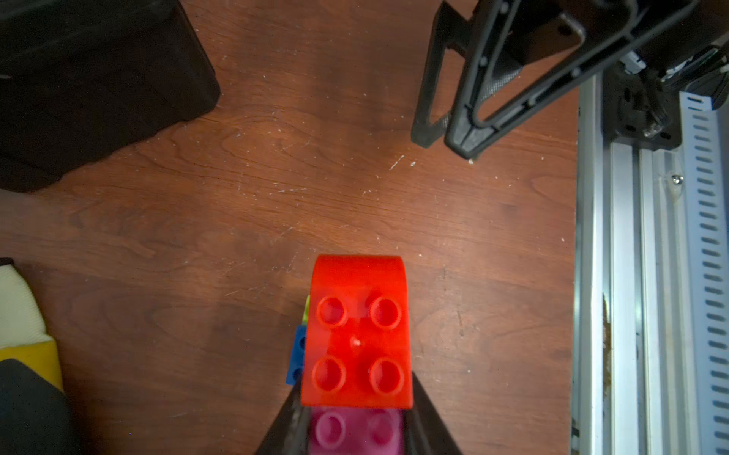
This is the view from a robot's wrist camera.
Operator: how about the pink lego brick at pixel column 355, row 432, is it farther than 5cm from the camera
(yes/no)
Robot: Yes
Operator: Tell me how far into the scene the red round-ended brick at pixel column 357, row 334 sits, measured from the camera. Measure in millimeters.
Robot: 73mm
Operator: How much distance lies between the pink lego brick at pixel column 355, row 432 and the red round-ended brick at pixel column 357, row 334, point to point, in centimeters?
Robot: 2.4cm
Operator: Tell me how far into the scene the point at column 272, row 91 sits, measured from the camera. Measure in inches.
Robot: 9.7in
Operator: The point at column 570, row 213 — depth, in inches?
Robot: 9.4in
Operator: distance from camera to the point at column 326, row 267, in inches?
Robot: 3.2in
